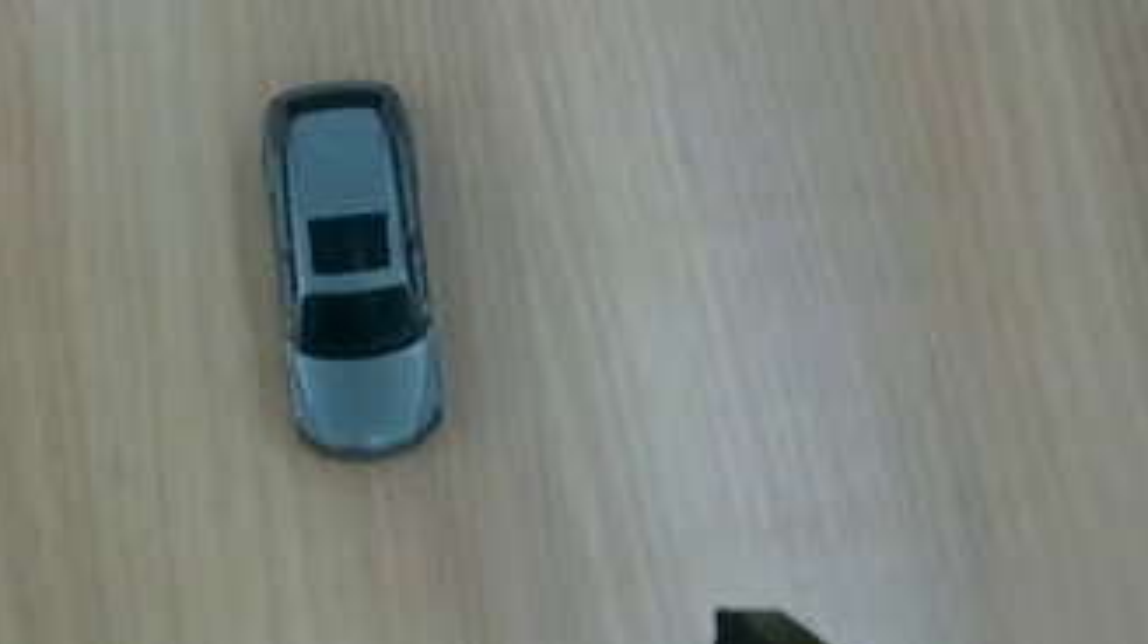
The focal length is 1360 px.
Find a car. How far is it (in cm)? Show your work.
Location: (337, 138)
Opposite edges: (331, 87), (373, 455)
Apparent size = √((373 - 331)² + (455 - 87)²) = 370 px
Physical size ≈ 6.5 cm
Distance from the camera = focal length · physical size / apparent size = 1360 · 6.5 / 370 = 23.9 cm
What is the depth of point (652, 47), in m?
0.27
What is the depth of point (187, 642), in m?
0.24
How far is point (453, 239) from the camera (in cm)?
25.9
